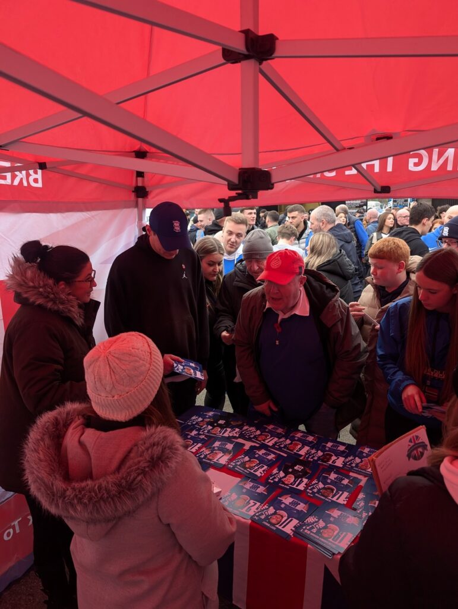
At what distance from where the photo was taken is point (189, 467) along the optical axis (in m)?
1.16

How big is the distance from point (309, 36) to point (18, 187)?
73.3 inches

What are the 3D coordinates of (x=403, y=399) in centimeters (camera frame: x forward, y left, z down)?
(205, -87, 47)

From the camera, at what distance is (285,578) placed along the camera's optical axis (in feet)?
5.09

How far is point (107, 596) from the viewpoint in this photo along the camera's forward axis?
3.96 feet

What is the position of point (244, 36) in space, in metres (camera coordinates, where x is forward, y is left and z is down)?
(1.37, -0.05, -0.89)

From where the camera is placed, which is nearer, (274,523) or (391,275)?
(274,523)

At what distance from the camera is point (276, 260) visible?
2.15 meters

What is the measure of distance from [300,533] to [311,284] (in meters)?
1.28

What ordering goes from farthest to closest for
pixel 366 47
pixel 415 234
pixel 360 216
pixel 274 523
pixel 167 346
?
pixel 360 216
pixel 415 234
pixel 167 346
pixel 274 523
pixel 366 47

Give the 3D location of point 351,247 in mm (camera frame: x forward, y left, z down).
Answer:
(5090, -1511, -701)

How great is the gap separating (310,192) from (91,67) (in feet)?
5.43

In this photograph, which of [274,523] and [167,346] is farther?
[167,346]

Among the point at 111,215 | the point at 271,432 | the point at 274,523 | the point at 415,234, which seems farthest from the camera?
the point at 415,234

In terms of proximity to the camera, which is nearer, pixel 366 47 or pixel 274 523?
pixel 366 47

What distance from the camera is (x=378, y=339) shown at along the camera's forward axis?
2.35 m

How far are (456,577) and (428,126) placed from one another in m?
2.20

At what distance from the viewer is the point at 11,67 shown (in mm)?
1014

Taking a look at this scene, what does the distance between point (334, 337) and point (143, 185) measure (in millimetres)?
2093

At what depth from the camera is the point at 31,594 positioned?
7.61 ft

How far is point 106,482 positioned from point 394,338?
5.66 feet

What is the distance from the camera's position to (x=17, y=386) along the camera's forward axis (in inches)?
72.7

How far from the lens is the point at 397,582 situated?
38.1 inches
